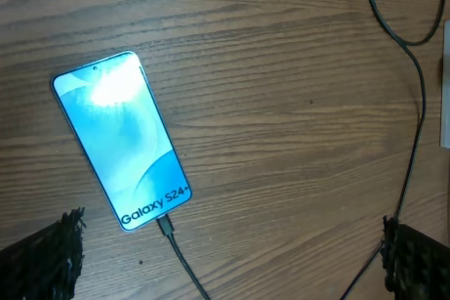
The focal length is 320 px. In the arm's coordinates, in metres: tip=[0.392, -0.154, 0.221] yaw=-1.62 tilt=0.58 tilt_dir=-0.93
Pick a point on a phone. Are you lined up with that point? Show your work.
Phone: pixel (103, 94)
Going straight down, the gripper lands at: (125, 138)
Offset right in the image ≈ -0.018 m
Offset up in the image ≈ 0.040 m
Image right, in the arm's axes = (cos(yaw), sin(yaw)) = (cos(-1.62), sin(-1.62)) = (-0.049, -0.999)
Image up, in the arm's axes = (-sin(yaw), cos(yaw)) = (0.999, -0.049)
Move = offset right × image right + offset up × image up = -0.018 × (-0.049, -0.999) + 0.040 × (0.999, -0.049) = (0.041, 0.016) m
Goal = tip + move = (0.392, -0.154) + (0.041, 0.016) = (0.433, -0.138) m
Distance to move = √(0.041² + 0.016²) = 0.044 m
Lined up (within 0.02 m)? 0.044 ≥ 0.02, so no
